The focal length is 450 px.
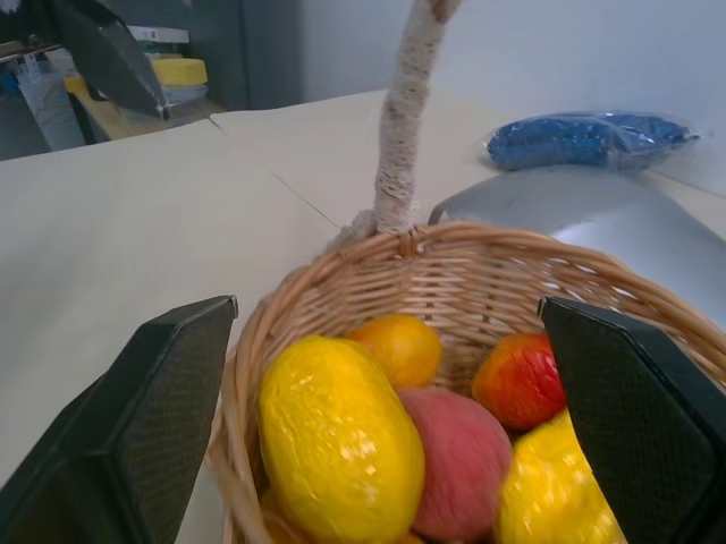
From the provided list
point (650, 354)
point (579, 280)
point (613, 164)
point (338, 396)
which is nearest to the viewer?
point (650, 354)

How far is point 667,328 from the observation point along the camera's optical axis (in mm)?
204

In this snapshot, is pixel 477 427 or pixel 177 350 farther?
pixel 477 427

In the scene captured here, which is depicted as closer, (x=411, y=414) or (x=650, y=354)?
(x=650, y=354)

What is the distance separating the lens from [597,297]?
227 millimetres

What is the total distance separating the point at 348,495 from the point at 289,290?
0.276 ft

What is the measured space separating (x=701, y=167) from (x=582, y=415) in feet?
1.871

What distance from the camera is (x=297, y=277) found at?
198mm

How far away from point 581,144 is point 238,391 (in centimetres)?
44.1

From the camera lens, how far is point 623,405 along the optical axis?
7.2 cm

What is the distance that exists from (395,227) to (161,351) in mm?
165

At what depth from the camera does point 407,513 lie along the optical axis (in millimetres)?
148

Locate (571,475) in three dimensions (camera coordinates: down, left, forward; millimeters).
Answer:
(81, -84, 175)

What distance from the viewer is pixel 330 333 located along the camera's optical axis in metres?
0.222

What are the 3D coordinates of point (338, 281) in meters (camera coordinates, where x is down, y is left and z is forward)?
(0.006, 0.009, 0.221)

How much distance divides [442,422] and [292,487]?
0.065m

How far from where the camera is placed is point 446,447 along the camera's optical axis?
0.167 metres

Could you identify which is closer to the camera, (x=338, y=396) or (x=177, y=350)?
(x=177, y=350)

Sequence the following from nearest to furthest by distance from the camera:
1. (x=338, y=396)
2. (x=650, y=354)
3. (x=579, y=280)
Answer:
(x=650, y=354) < (x=338, y=396) < (x=579, y=280)

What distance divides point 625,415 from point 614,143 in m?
0.454

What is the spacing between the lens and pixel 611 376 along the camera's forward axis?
2.97 inches

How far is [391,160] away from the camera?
20.0 cm

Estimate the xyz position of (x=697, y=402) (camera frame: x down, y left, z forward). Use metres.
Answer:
(0.018, -0.046, 0.060)
